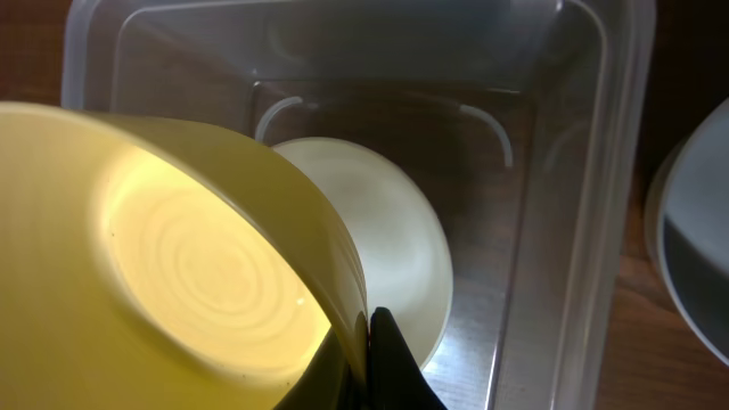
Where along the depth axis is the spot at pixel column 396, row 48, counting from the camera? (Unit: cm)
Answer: 16.7 centimetres.
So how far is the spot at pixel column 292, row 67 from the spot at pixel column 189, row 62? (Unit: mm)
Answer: 56 millimetres.
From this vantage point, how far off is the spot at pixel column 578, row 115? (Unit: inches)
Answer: 6.7 inches.
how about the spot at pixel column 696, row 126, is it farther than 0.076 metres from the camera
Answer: Yep.
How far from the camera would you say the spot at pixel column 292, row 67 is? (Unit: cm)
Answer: 20.6 centimetres.
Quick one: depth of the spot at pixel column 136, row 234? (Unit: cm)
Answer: 11.5 centimetres.
